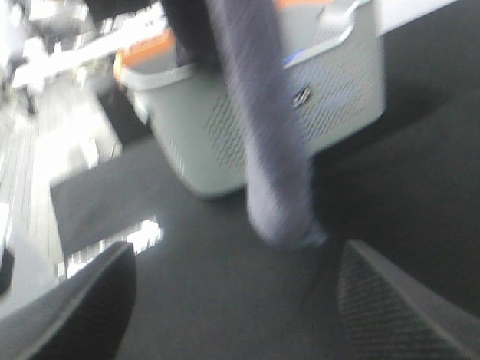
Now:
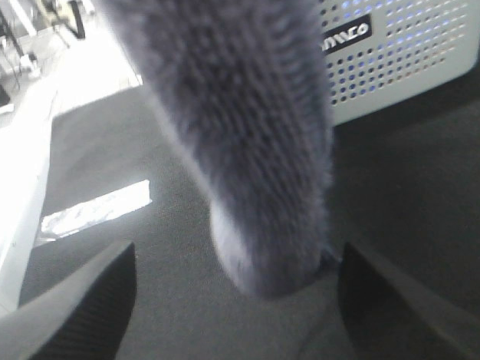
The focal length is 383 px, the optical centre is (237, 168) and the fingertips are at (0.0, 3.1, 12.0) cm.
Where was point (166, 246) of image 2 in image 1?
[182, 259]
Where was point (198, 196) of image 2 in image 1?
[200, 224]
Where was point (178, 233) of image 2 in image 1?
[190, 250]
